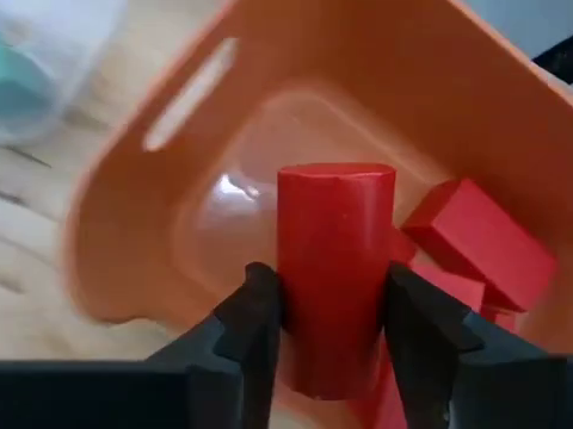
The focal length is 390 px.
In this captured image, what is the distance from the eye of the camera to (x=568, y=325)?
186mm

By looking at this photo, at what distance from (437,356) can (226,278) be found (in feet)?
0.45

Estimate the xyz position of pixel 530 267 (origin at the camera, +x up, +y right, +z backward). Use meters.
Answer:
(-0.025, 0.115, -0.182)

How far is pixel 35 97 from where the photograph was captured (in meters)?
0.17

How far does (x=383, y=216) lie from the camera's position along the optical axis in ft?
0.28

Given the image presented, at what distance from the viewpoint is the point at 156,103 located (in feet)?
0.41

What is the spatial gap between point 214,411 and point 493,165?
0.580 feet

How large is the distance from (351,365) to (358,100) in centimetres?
14.6

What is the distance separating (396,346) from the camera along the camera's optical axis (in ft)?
0.28

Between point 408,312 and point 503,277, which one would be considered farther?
point 503,277

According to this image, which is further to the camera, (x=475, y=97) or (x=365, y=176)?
(x=475, y=97)

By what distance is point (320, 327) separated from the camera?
0.09m

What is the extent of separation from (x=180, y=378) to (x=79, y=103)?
195 millimetres

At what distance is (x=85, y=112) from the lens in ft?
0.63

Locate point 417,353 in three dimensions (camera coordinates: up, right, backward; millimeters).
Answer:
(-27, 26, -76)

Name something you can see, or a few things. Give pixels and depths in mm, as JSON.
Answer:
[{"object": "orange bin", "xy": [400, 109], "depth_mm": 186}, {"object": "red block", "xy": [334, 268], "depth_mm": 84}]

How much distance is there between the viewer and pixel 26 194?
18.8 centimetres
